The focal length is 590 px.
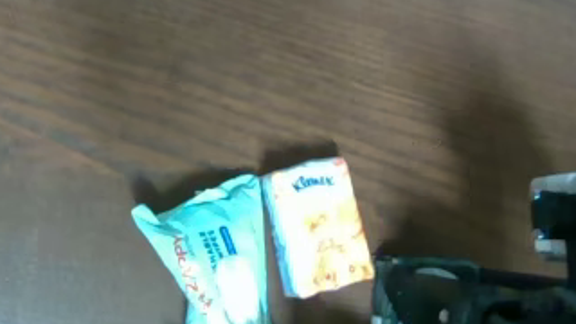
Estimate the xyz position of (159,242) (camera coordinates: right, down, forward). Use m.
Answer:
(-0.069, 0.042, 0.313)

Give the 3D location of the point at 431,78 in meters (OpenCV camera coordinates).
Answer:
(0.100, -0.060, 0.420)

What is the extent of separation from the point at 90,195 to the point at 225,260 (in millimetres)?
88

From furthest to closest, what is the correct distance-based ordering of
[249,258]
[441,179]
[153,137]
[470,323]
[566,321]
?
[441,179]
[153,137]
[249,258]
[470,323]
[566,321]

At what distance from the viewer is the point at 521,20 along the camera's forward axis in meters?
0.455

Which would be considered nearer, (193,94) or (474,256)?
(193,94)

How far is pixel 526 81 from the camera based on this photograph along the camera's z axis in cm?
44.8

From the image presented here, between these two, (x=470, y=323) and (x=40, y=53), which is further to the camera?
(x=40, y=53)

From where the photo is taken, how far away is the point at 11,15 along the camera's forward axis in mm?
328

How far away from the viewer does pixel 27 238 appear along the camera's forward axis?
31.9cm

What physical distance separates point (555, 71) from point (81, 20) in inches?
13.78

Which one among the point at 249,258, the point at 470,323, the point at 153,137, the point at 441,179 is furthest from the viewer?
the point at 441,179

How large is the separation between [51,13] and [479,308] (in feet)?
0.935

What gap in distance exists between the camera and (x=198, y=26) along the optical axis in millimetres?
366

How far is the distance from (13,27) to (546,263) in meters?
0.389

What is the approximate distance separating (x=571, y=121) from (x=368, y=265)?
0.217m

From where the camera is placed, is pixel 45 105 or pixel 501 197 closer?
pixel 45 105

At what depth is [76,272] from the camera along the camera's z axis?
32.5cm

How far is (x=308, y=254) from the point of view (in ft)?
1.111

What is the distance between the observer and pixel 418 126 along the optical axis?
412 mm

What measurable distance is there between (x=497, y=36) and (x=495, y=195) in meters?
0.119

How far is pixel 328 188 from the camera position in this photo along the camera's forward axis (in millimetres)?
349

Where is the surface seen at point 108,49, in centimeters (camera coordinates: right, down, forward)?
(-10.9, -6.9, 34.5)
